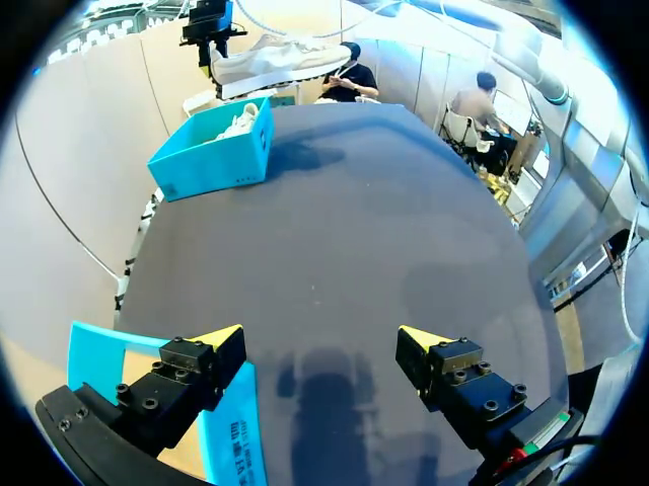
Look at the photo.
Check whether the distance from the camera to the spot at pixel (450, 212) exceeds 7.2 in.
Yes.

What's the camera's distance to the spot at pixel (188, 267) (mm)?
~363 mm.

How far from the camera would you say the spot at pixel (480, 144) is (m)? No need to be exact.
~1.47 m.

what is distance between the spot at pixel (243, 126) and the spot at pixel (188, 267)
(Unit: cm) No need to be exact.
~42 cm.

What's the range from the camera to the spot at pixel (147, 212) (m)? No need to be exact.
~1.55 m.

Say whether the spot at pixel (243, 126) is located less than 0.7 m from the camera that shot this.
Yes.

